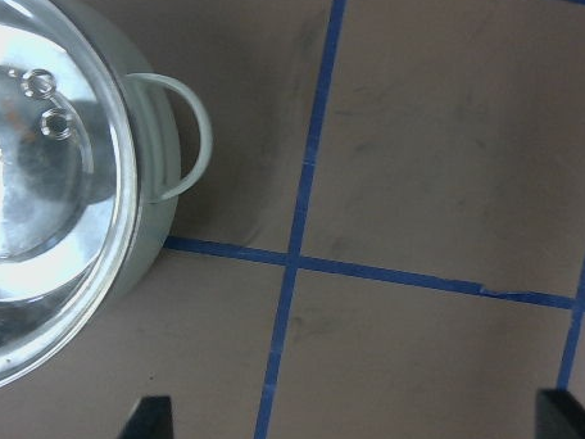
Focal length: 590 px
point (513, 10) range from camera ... 440 millimetres
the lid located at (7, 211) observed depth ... 409 millimetres
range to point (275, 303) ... 467 millimetres
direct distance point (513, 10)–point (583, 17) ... 55 millimetres
